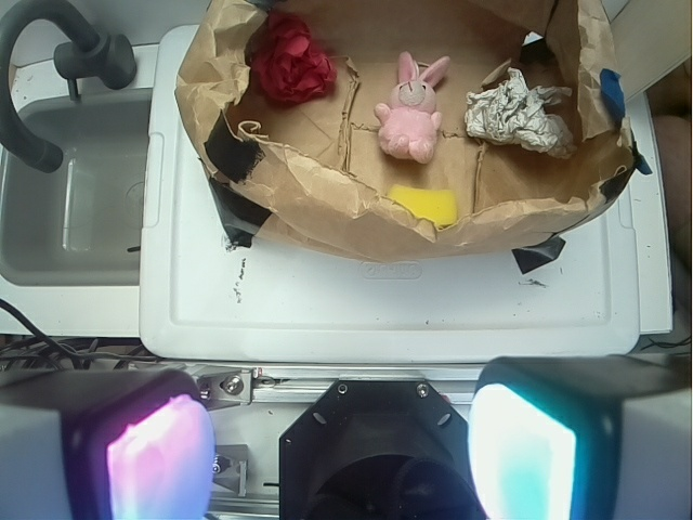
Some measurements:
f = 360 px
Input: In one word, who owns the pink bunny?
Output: Unknown
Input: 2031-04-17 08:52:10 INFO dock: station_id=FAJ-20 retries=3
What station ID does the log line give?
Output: It's FAJ-20.
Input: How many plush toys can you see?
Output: I can see one plush toy.
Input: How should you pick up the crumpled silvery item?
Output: Grip it lightly to avoid crushing it.
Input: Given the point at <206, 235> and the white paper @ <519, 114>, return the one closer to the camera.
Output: white paper @ <519, 114>
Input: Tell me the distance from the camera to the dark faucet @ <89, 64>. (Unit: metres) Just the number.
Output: 0.290
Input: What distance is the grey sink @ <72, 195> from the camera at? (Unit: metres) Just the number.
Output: 0.325
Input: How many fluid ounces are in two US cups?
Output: Two US cups hold 16 US fluid ounces.
